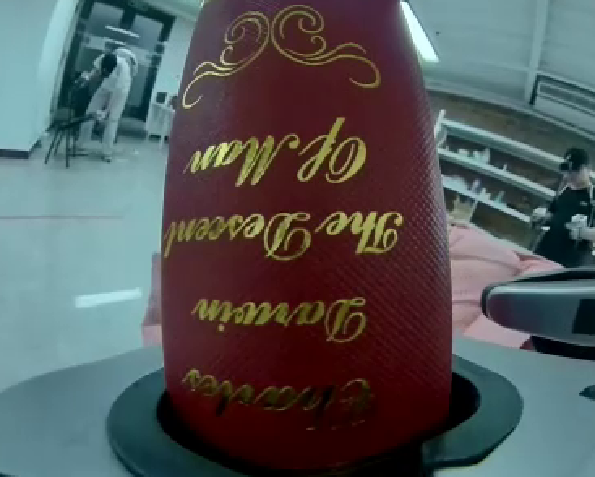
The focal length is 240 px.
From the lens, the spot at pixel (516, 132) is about 261.5cm away.
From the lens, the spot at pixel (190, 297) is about 6.6cm away.
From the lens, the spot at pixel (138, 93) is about 350.6cm away.
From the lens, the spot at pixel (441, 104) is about 331.2cm away.
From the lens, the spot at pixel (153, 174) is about 253.9cm away.
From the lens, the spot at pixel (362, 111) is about 5.7cm away.
